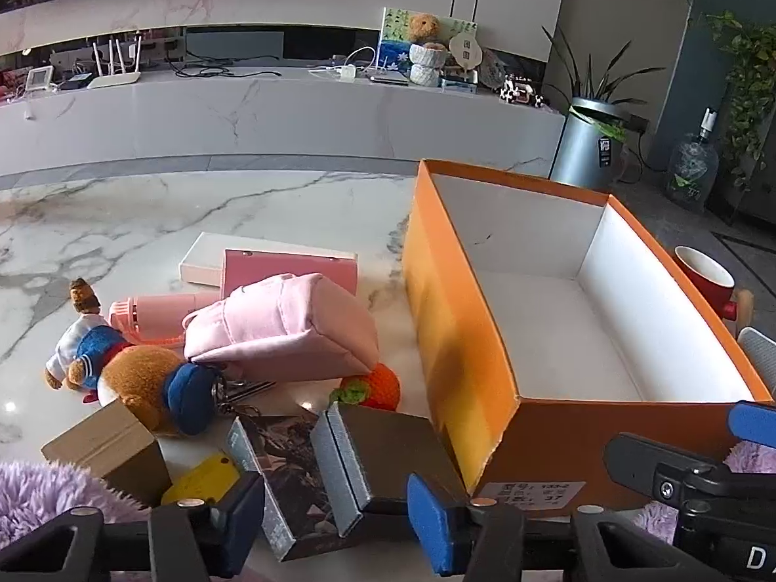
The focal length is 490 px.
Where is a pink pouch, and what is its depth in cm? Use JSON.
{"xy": [283, 328], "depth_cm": 25.5}
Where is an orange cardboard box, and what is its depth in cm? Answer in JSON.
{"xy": [560, 331], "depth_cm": 44.8}
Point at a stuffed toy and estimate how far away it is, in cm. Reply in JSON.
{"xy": [163, 390], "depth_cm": 27.9}
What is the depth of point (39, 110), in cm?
143.6
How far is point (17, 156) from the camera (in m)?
1.542
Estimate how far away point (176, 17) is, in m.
1.495
